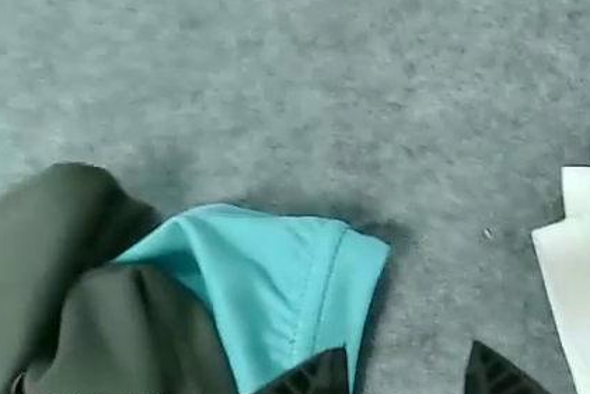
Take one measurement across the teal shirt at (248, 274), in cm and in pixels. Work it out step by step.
Physical size ≈ 5.9 cm
Edge pixels: (235, 376), (257, 212)
Size in the image = √((257 - 235)² + (376 - 212)²) = 165 px
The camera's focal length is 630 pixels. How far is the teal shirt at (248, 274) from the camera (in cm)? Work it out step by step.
Distance = focal length · physical size / size in the image = 630 · 5.9 / 165 = 22.5 cm
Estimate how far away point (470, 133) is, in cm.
26.2
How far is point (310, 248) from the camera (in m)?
0.230
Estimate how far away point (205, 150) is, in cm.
29.0
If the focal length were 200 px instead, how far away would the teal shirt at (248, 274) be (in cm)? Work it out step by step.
Distance = focal length · physical size / size in the image = 200 · 5.9 / 165 = 7.2 cm
